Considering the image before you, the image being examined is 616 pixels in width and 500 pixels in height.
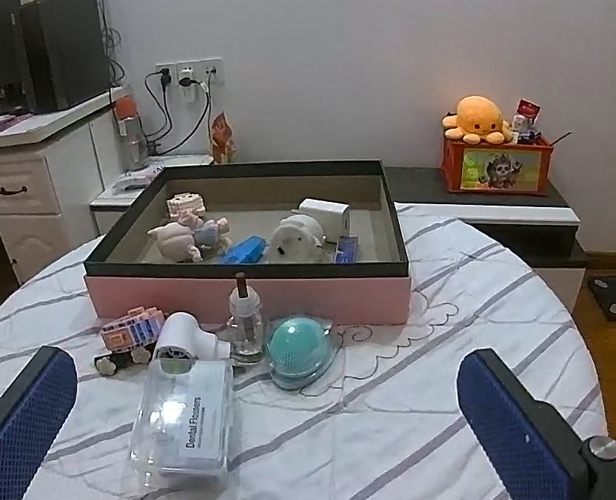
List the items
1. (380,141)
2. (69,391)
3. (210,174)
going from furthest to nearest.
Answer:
1. (380,141)
2. (210,174)
3. (69,391)

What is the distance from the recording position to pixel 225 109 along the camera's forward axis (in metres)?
1.489

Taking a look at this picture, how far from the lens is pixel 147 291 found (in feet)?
1.226

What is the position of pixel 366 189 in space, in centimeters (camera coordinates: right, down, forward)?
(7.3, -7.3, 55.5)

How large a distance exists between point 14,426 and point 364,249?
418 millimetres

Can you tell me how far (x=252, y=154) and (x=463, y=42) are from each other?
32.14 inches

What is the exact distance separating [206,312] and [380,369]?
0.504 feet

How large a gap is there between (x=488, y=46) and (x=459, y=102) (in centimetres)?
21.4

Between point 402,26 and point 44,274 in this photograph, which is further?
point 402,26

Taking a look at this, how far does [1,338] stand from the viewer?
1.162 ft

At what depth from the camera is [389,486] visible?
24.2 cm

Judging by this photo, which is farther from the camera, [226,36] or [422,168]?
[422,168]

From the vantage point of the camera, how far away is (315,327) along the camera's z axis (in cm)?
34.1

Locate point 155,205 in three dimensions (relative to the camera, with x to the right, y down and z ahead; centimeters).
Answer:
(-18.4, -5.2, 52.8)

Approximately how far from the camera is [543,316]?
36.1 centimetres

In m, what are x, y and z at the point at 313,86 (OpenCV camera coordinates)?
(0.024, -0.530, 1.416)

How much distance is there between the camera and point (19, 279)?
1311 mm

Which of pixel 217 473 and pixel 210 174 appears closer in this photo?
pixel 217 473

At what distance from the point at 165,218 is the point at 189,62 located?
1.073 metres

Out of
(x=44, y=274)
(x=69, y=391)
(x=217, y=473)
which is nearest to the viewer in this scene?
(x=69, y=391)

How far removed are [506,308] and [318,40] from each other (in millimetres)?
1206

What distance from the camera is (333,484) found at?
0.809ft

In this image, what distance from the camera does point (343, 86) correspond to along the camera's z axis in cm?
140.5
